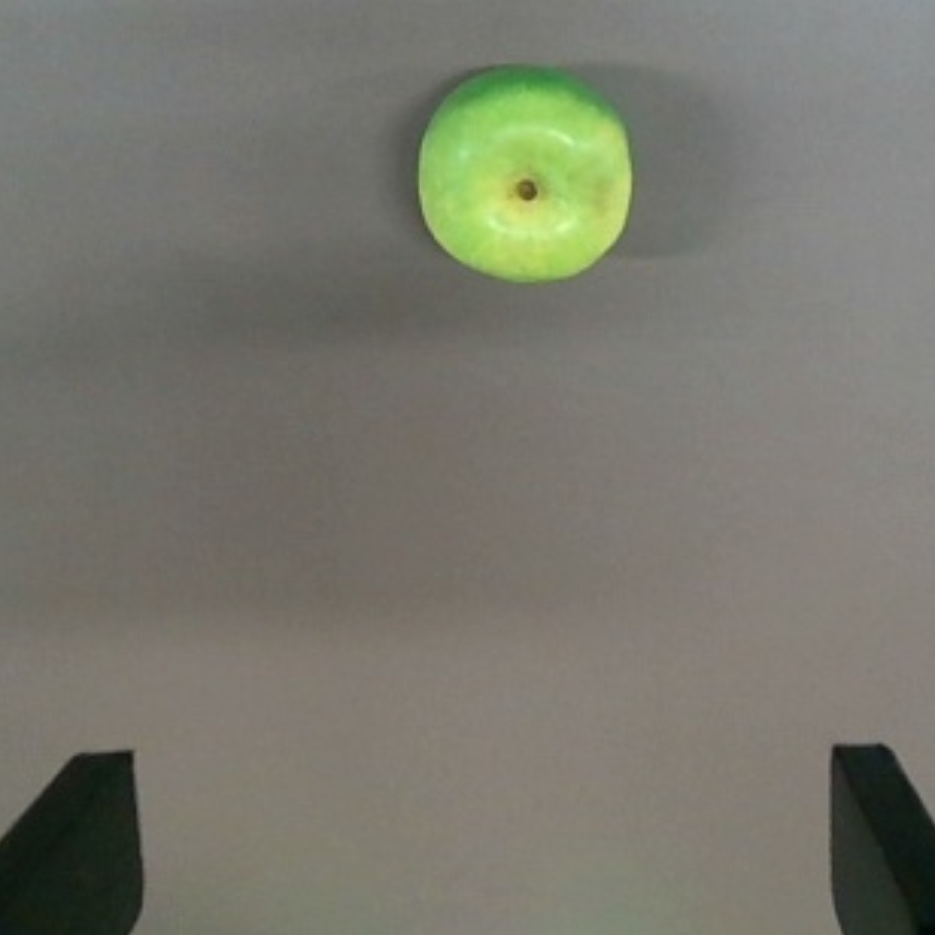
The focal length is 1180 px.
Q1. Check whether the width of the apple at column 526, row 153 is under 100 mm. Answer yes or no.
A1. Yes.

